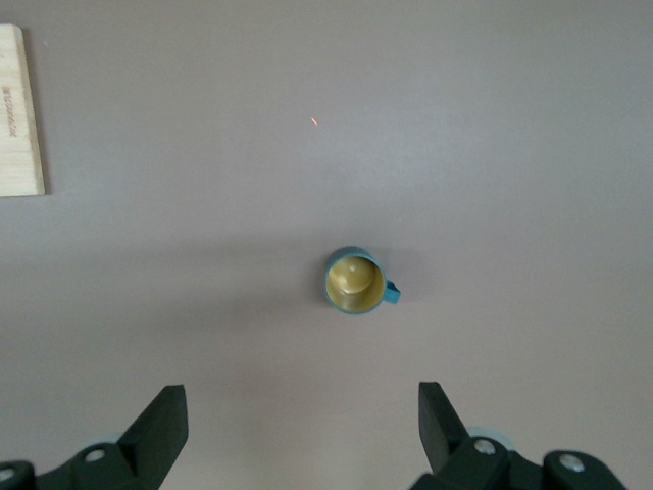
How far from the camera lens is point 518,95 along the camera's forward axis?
0.57 metres

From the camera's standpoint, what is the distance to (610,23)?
1.835 feet

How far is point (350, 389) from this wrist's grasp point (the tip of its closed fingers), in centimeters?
50.9

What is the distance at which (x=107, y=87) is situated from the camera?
1.899 ft

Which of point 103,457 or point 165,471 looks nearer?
point 103,457

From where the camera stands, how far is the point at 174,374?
0.64 meters

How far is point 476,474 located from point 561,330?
2.069 feet

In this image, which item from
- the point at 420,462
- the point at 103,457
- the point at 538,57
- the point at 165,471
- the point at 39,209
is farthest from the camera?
the point at 420,462

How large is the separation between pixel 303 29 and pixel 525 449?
75.2 cm

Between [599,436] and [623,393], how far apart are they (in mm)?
82

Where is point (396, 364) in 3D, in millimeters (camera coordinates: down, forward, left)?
(190, 634, -108)

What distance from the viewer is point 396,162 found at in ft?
1.94

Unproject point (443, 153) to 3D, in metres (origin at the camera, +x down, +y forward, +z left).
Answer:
(-0.139, 0.587, -0.170)

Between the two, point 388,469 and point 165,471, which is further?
point 388,469

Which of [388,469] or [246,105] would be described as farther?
[388,469]

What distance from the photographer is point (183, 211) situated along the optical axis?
1.979 feet

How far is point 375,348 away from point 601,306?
14.23 inches

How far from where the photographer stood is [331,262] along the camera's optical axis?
59.7 centimetres

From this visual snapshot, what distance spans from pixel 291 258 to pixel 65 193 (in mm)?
360

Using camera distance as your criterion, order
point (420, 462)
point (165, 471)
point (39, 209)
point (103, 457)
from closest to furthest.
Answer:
point (103, 457)
point (165, 471)
point (39, 209)
point (420, 462)

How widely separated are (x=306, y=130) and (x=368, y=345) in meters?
0.35

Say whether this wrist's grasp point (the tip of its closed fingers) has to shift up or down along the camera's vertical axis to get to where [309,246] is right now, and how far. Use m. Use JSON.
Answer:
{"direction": "up", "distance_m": 0.060}

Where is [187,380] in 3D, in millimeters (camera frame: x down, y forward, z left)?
(218, 641, 231)

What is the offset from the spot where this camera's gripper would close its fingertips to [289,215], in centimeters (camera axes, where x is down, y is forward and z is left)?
(-10.6, 43.9, 5.0)

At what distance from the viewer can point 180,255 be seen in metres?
0.61

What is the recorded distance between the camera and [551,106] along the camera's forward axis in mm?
576

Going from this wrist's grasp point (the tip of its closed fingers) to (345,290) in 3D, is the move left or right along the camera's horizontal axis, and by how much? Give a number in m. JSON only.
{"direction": "right", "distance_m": 0.036}
